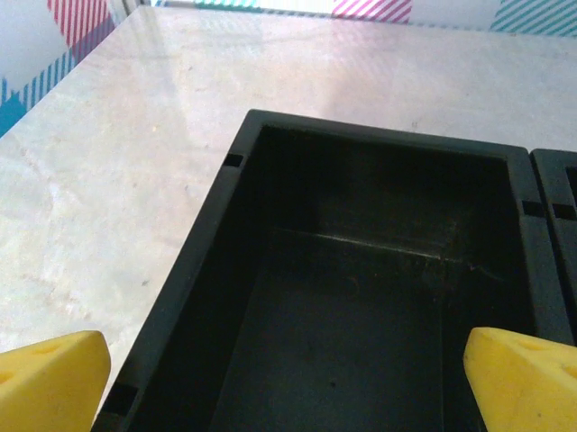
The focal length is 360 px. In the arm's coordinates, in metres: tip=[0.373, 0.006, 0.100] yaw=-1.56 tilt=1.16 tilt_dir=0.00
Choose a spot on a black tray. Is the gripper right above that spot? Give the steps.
Black tray: at (345, 256)
Spot straight below the gripper: (283, 414)
Error right in the image ~ 0.036 m
Error up in the image ~ 0.080 m
Image right, in the arm's axes = (cos(yaw), sin(yaw)) = (cos(-1.56), sin(-1.56)) = (0.011, -1.000)
Image up, in the arm's axes = (-sin(yaw), cos(yaw)) = (1.000, 0.011)
Move = error right * image right + error up * image up = 0.036 * (0.011, -1.000) + 0.080 * (1.000, 0.011) = (0.080, -0.035) m
New position = tip + move = (0.373, 0.006) + (0.080, -0.035) = (0.453, -0.029) m
Length of the move = sqrt(0.080**2 + (-0.035)**2) = 0.087 m
Lined up (within 0.02 m)? 0.087 >= 0.02, so no
